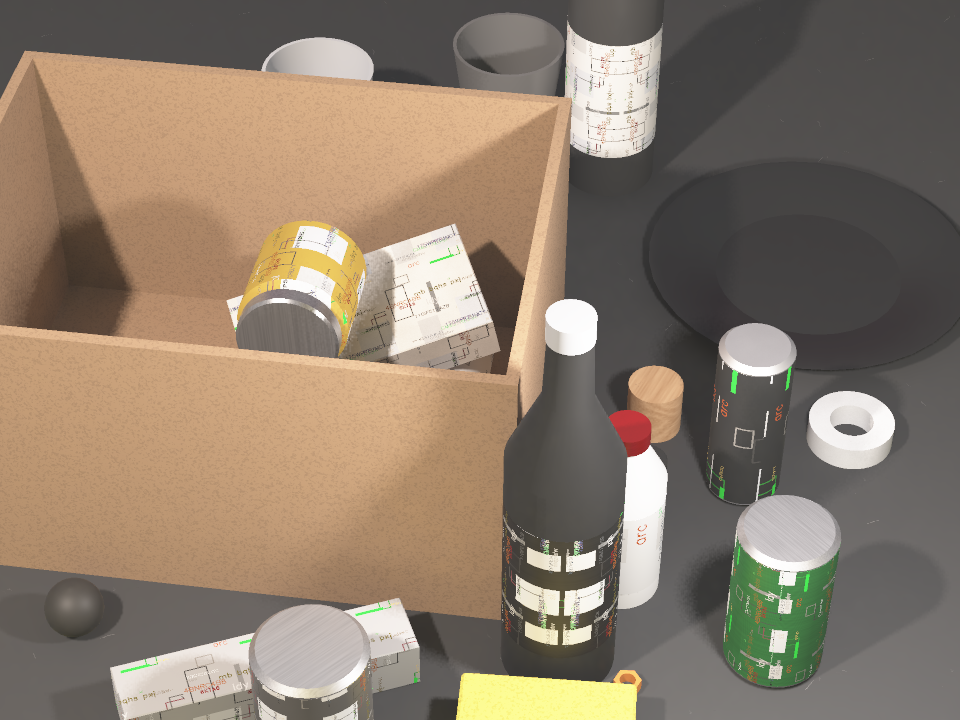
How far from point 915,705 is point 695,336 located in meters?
0.38

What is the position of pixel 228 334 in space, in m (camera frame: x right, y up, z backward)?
(-0.194, 0.020, -1.721)

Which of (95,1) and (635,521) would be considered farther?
(95,1)

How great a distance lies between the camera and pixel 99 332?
1.72m

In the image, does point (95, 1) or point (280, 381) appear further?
point (95, 1)

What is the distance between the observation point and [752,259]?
1.79 meters

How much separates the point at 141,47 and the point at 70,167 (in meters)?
0.35

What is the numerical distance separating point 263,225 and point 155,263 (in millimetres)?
101

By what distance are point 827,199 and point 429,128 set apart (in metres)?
0.40

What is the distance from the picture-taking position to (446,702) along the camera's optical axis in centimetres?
146.2

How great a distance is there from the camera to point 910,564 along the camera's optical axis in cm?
155.3

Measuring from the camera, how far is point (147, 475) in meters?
1.47

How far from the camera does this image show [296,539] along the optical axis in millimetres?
1488

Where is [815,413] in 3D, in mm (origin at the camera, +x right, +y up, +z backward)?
(246, -39, -1636)

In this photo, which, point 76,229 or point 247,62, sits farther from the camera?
point 247,62

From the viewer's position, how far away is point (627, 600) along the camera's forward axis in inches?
59.70

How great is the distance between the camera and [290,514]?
147.2 centimetres
